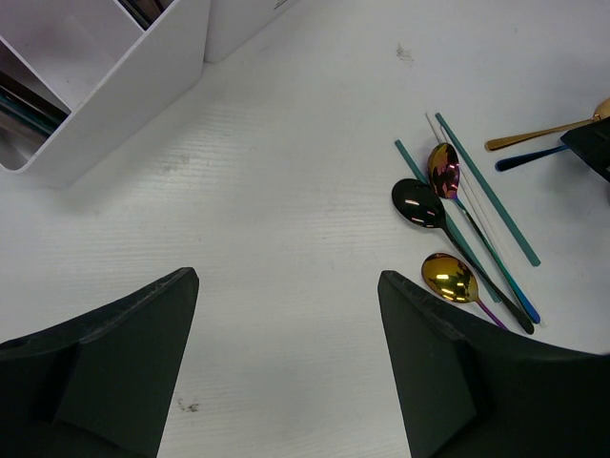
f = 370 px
**I need the actual distance from point [502, 343] to point [323, 196], not the on-screen one.**
Around 25.2 cm.

**Find how much deeper point [323, 196] is than point [502, 343] in this image.**
The gap is 24.5 cm.

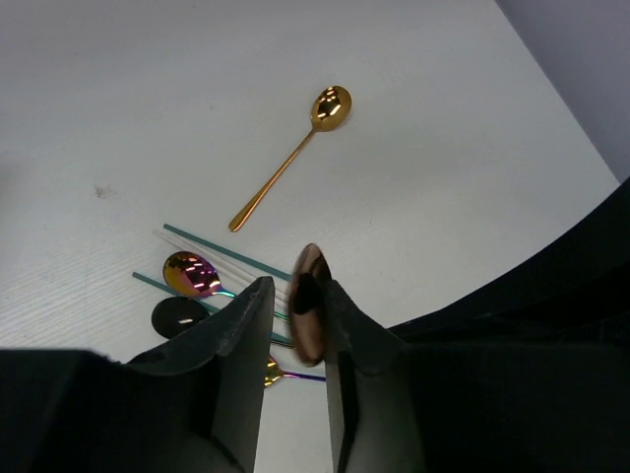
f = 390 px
**I need the actual distance from point [279, 161] to point [269, 405], not the on-screen one.**
Around 24.6 cm.

**Find how much deeper point [553, 180] is than point [269, 405] in this image.**
The gap is 16.7 cm.

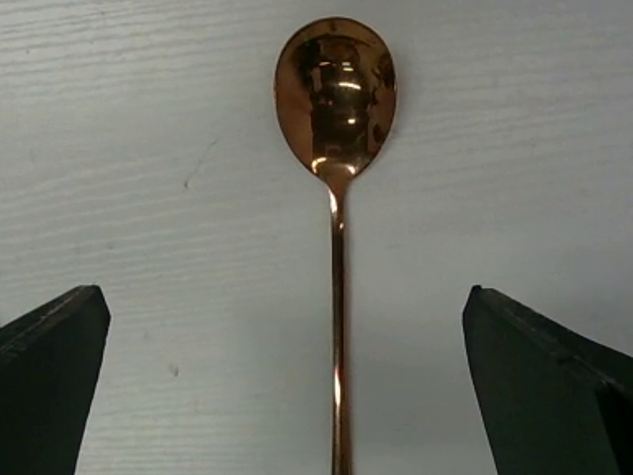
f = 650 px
**I need the actual distance from point [148, 305] to point [491, 58], not the on-screen one.**
Around 14.6 cm.

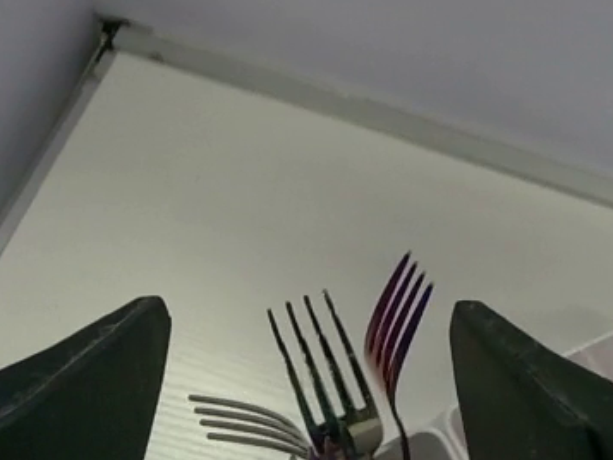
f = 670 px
**I need the actual distance from point [81, 450] to point [110, 405], not the on-screen one.**
Around 1.2 cm.

